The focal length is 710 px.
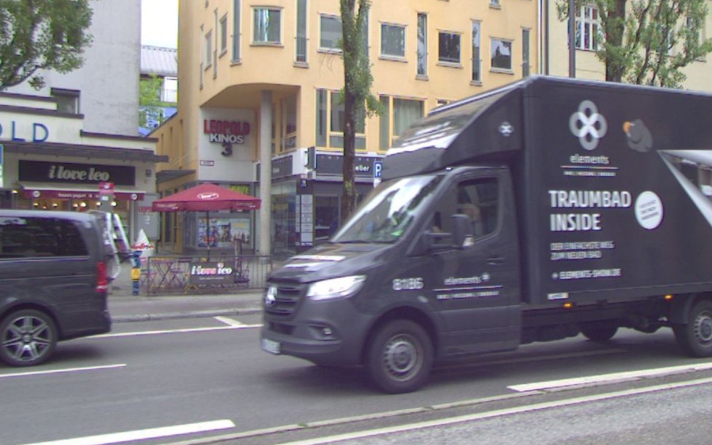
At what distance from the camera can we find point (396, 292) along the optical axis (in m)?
7.01

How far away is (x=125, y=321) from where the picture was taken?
30.5 feet

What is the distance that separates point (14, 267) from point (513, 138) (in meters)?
6.07

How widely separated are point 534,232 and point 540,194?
1.42 ft

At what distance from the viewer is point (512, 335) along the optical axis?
7.50 m

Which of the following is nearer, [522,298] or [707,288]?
[522,298]

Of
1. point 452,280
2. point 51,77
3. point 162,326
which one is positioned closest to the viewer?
point 452,280

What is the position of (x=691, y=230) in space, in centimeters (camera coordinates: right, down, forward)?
(408, 8, 861)

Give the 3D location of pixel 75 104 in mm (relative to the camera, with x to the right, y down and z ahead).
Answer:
(-11024, -4488, 28245)

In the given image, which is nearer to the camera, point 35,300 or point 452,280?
point 452,280

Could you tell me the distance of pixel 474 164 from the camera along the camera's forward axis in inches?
303

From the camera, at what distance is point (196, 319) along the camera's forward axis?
13.0 metres

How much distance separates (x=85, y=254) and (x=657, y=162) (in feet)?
23.2

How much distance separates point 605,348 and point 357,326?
3.79 m

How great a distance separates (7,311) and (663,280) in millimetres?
7843

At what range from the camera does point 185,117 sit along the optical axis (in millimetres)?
31801

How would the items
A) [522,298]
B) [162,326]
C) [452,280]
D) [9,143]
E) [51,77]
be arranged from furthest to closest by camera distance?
[51,77], [9,143], [162,326], [522,298], [452,280]

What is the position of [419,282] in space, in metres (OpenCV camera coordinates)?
(0.64, 0.57, 7.12)

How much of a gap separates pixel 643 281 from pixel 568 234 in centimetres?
122

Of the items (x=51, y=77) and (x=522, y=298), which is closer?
(x=522, y=298)

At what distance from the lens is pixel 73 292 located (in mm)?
8984

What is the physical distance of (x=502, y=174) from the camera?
7.66 meters

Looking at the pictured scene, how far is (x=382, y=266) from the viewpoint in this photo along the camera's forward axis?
697 cm
